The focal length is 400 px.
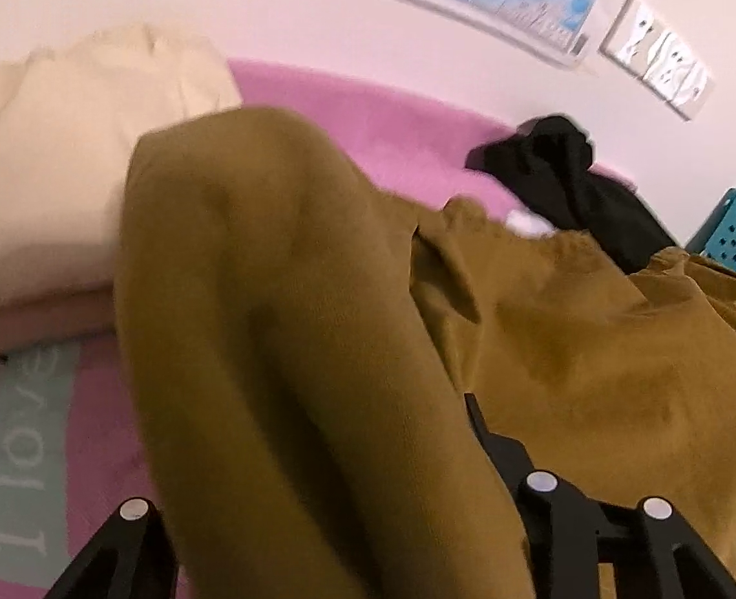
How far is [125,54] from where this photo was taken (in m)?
0.19

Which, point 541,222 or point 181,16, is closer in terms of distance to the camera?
point 181,16

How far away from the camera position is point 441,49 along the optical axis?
1.089 ft

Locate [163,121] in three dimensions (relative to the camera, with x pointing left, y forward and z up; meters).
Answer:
(0.113, 0.181, 0.096)

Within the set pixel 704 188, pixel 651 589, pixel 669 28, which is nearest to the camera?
pixel 651 589

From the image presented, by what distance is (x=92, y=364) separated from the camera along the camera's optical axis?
0.491ft

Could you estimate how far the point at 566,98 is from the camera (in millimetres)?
391

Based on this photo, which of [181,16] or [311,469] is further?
[181,16]

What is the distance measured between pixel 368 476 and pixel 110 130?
192 millimetres

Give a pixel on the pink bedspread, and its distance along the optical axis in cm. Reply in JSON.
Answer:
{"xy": [89, 446], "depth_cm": 12.8}

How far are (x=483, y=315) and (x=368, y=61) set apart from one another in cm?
27.8

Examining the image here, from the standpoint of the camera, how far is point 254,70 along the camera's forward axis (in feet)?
0.99

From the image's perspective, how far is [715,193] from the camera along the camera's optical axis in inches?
22.28

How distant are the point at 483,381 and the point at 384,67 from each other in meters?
0.31

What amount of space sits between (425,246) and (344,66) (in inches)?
9.01

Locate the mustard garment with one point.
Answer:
[587,355]

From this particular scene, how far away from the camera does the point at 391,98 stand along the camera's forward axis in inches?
13.98

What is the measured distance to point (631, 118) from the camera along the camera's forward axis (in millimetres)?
417

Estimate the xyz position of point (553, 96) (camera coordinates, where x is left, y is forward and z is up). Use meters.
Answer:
(-0.214, 0.387, 0.241)
